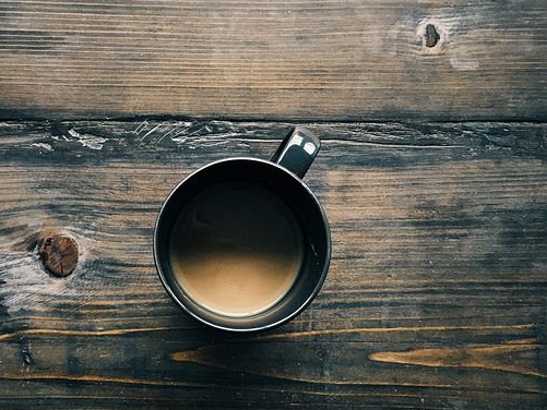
[request] Estimate the coffee mug seen at (246, 240)'s real width, not how big it looks in the image.
[reply] 8.9 cm
[request] How far should the jaws open to grab the black mug seen at (278, 188)?
[reply] 8.4 cm
[request] open gripper how much for the mug rim?
[reply] 8.4 cm
